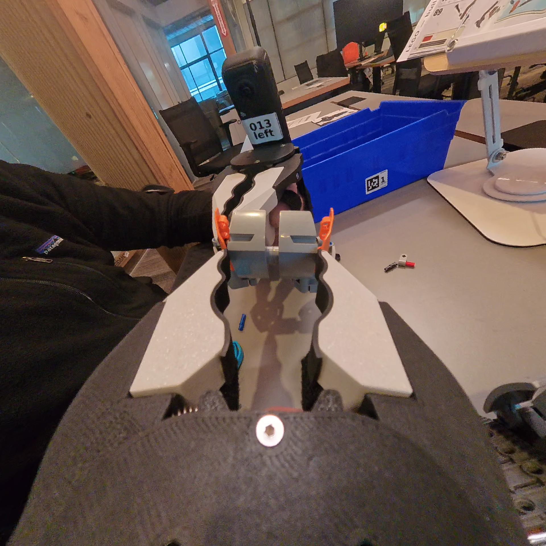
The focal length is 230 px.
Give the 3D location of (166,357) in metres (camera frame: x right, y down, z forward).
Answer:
(-0.032, 0.025, 0.069)

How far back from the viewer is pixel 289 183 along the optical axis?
20.6cm

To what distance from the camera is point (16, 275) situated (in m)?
0.27

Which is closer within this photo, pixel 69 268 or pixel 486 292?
pixel 486 292

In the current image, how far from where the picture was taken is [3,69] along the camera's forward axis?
2201mm

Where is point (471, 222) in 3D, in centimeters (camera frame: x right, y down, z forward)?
(25.6, -6.5, 29.5)

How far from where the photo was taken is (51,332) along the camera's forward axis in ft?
0.89

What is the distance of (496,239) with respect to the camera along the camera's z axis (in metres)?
0.26

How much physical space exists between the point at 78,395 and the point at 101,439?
1.6 centimetres

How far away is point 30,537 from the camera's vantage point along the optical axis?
3.9cm

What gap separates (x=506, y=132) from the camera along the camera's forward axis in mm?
438

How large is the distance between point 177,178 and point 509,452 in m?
0.84

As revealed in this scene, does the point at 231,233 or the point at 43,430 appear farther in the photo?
the point at 43,430

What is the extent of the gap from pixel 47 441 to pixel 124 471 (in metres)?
0.35

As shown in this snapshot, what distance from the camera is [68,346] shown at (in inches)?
11.07

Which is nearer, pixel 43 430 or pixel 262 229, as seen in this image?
pixel 262 229

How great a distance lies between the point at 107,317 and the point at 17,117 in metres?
3.54
